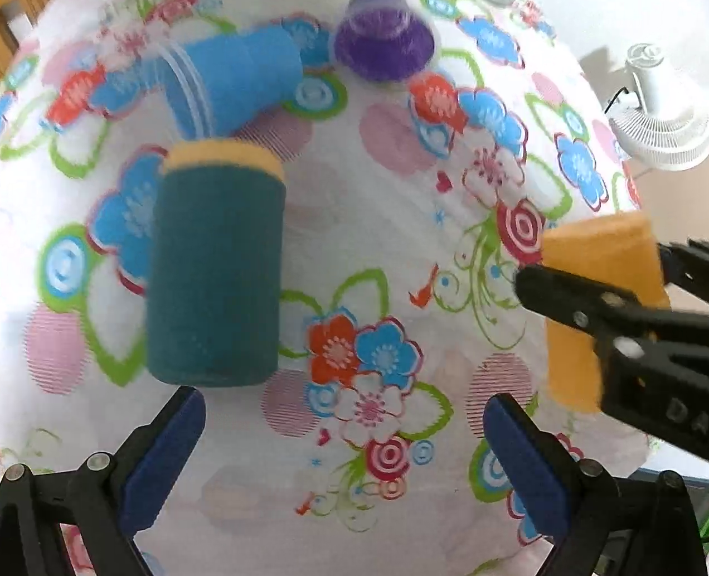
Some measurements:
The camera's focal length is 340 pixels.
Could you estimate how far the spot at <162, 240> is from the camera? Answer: The depth is 13.2 centimeters.
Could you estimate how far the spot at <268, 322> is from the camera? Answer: The depth is 15.3 centimeters.
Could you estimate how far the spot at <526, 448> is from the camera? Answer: The depth is 7.9 centimeters.
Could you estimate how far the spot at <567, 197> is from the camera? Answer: The depth is 26.2 centimeters.
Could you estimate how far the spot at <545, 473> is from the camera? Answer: The depth is 6.7 centimeters.
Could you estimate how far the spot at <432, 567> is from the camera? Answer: The depth is 17.9 centimeters.
